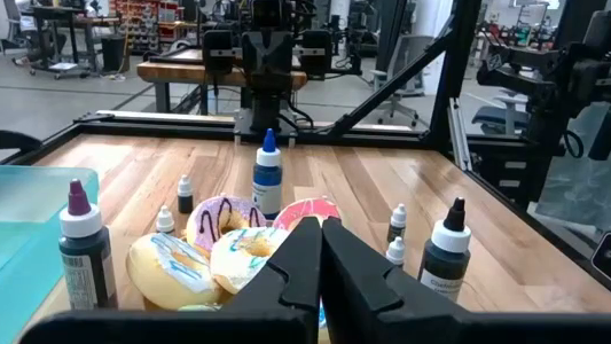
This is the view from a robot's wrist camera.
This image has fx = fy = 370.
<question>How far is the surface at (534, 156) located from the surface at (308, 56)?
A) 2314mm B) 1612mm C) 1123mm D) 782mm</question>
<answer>D</answer>
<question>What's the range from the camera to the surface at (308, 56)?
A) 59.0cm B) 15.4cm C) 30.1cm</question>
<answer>A</answer>
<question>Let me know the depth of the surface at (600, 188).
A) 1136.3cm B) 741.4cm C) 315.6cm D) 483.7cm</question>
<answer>C</answer>
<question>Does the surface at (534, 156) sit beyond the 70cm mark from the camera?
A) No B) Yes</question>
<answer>B</answer>
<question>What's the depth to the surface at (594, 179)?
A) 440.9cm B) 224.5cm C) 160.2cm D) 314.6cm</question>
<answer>D</answer>
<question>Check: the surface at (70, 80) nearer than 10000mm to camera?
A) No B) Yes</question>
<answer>B</answer>
